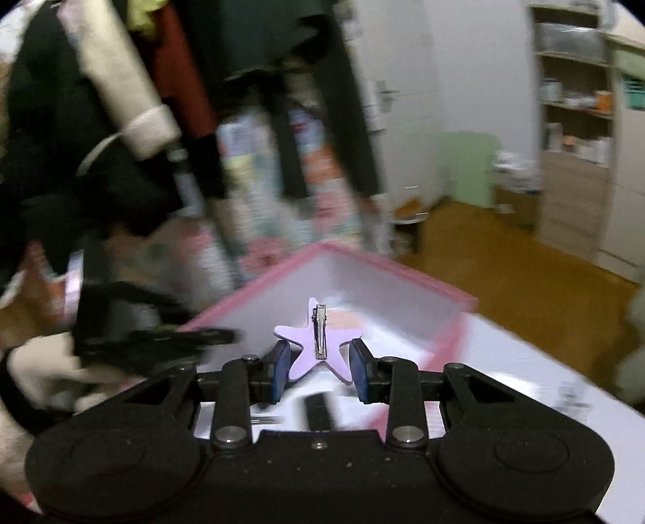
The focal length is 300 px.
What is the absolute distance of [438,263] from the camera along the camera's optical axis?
1604 millimetres

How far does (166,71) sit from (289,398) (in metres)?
0.708

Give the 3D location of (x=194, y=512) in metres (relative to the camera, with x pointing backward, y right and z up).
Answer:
(-0.035, -0.020, -0.038)

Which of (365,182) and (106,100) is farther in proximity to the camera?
(365,182)

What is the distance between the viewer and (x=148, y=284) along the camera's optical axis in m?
0.807

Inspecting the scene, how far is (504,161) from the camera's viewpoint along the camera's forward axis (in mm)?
1581

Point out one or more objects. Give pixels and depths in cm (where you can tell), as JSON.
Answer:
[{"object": "pink box", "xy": [387, 278], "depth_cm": 31.7}, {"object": "purple star hair clip", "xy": [317, 345]}]

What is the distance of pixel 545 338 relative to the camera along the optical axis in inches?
40.14

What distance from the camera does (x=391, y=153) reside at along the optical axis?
165.6 centimetres

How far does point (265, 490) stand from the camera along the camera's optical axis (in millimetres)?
42

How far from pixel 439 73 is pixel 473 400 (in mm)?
2410

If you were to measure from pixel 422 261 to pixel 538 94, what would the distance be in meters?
1.402

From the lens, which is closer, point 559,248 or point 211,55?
point 211,55

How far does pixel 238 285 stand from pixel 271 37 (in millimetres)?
805

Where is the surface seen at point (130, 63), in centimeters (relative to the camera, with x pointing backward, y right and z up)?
(-35.4, -33.4, 38.8)

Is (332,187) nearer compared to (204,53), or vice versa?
(204,53)

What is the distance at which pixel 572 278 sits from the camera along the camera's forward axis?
123.0 cm

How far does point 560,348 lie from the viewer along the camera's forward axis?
0.951 m
